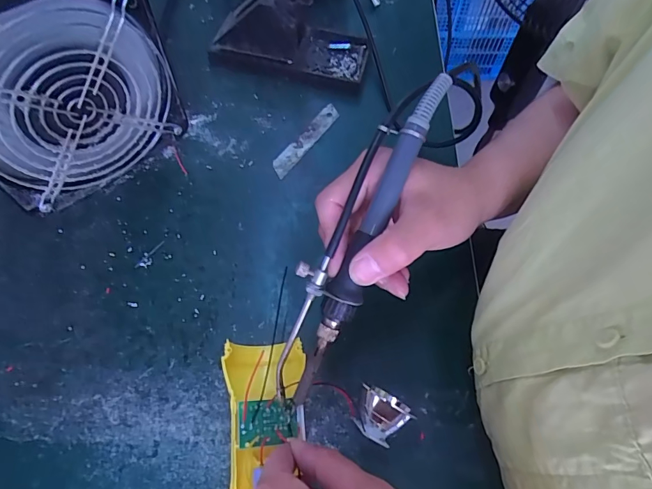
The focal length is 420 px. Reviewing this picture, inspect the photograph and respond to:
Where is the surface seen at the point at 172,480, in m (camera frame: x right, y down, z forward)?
(-0.093, 0.143, 0.252)

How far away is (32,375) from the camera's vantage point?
275 millimetres

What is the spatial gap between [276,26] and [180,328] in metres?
0.287

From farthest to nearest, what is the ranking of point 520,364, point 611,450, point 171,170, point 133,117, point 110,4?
point 171,170
point 133,117
point 110,4
point 520,364
point 611,450

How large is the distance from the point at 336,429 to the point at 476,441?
0.091 meters

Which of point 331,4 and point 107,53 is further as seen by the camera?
point 331,4

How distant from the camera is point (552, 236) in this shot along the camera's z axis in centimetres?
22.1

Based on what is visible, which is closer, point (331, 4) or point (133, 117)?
point (133, 117)

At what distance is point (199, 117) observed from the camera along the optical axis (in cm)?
39.4

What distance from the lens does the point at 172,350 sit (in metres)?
0.290

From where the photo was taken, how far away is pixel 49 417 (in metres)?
0.264

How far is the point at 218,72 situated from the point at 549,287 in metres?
0.364

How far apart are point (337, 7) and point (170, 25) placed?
0.185 meters

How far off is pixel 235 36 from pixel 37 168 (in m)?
0.217

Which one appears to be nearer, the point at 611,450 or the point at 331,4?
the point at 611,450

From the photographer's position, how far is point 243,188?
36.0 cm

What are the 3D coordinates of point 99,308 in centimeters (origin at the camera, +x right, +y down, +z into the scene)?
(-16.4, 4.6, 30.1)

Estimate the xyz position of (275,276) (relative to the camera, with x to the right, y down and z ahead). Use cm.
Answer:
(-3.9, 2.5, 31.9)

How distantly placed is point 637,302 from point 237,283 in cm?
24.4

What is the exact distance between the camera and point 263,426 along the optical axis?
245 mm

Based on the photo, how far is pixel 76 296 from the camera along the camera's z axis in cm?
30.4

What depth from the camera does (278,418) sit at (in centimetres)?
24.9

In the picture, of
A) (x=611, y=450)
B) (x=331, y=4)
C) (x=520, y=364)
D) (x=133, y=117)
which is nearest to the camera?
(x=611, y=450)
